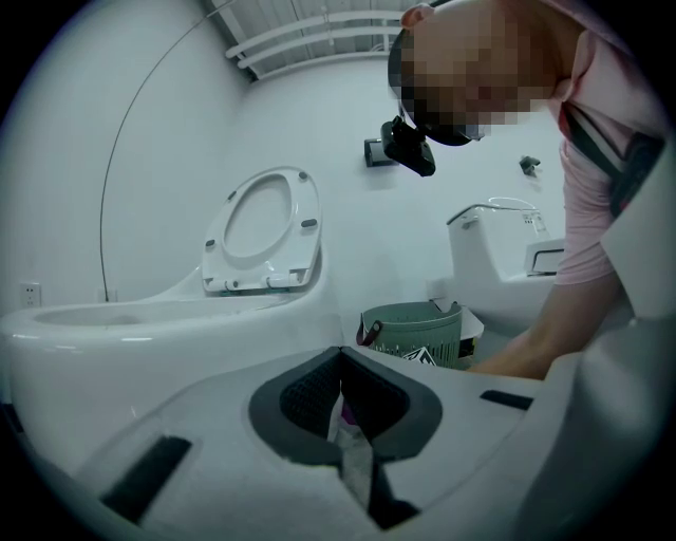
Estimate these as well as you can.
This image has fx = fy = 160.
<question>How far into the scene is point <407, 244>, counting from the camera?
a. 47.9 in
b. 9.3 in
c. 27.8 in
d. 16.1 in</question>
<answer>c. 27.8 in</answer>
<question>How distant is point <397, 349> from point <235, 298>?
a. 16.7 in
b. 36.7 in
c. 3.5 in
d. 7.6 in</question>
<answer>a. 16.7 in</answer>
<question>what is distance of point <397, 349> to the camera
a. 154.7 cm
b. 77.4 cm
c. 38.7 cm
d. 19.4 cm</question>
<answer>c. 38.7 cm</answer>
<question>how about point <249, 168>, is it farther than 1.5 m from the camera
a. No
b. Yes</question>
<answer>a. No</answer>
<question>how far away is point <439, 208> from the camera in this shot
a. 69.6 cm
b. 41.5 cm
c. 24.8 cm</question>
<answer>a. 69.6 cm</answer>
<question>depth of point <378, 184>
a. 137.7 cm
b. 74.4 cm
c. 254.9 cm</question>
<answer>b. 74.4 cm</answer>
